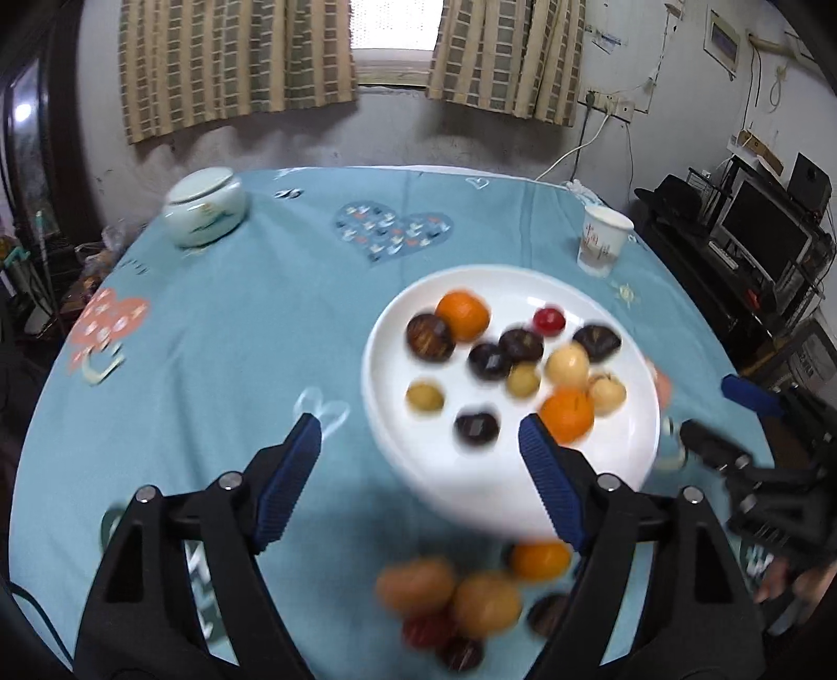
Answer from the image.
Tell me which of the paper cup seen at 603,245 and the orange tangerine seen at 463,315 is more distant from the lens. The paper cup
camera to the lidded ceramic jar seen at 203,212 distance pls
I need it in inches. ~13.4in
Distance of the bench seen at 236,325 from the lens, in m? ~0.282m
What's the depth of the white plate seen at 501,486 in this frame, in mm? ~201mm
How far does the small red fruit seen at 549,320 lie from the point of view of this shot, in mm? ~286mm
